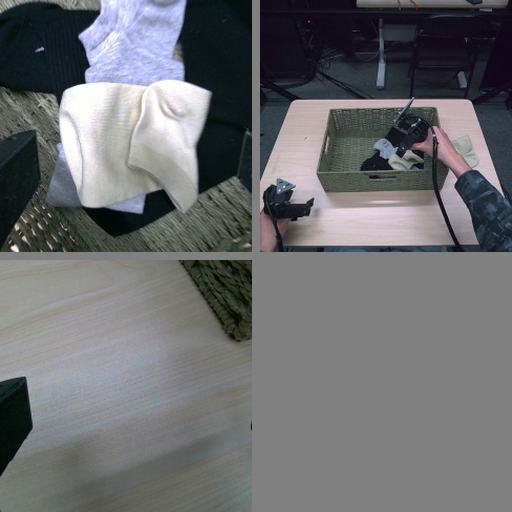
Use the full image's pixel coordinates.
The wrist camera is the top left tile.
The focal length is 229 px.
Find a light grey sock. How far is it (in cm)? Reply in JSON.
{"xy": [136, 44], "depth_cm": 16.8}
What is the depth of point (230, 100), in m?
0.173
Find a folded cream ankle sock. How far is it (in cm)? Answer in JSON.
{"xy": [128, 142], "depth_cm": 15.3}
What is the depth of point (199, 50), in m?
0.176
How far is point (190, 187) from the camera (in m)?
0.166
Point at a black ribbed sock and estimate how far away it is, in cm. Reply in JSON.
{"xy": [27, 49], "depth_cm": 18.4}
